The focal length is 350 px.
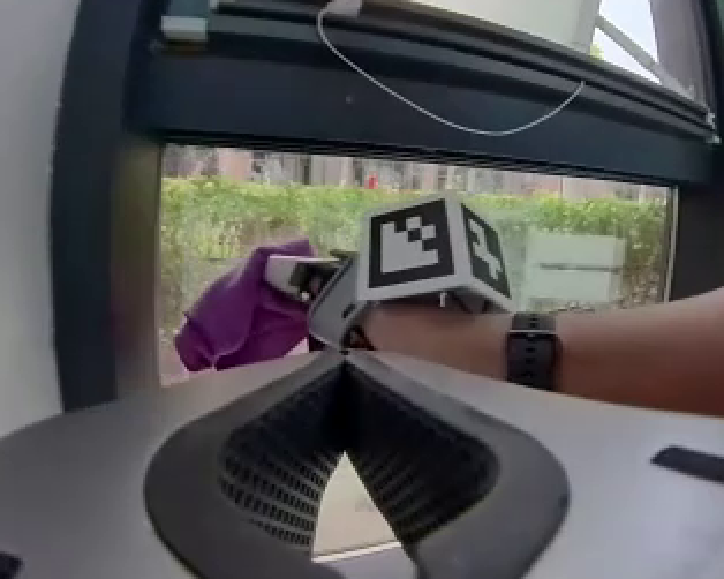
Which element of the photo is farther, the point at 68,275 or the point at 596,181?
the point at 596,181

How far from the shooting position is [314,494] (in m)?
0.106

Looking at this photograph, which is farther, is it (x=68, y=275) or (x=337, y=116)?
(x=337, y=116)

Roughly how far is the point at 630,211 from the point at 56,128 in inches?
28.94

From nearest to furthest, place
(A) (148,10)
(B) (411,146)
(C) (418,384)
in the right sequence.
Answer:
1. (C) (418,384)
2. (A) (148,10)
3. (B) (411,146)

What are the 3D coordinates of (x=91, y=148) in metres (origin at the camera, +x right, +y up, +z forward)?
(-0.165, 0.075, 0.165)

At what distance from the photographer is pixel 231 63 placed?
0.202 metres

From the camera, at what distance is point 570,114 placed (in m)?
0.309

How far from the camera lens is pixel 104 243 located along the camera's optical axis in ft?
0.609

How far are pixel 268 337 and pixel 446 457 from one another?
0.259 metres

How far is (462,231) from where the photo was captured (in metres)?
0.193

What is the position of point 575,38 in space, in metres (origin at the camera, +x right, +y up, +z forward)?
(0.498, 0.527, 0.577)

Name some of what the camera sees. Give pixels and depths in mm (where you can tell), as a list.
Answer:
- cloth (243, 310): 308 mm
- thin white cord (420, 111)

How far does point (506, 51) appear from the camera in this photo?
249mm

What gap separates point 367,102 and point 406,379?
0.222 metres

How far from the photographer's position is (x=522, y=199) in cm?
43.6

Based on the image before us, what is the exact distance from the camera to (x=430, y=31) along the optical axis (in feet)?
0.733

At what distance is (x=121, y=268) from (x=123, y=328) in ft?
0.146
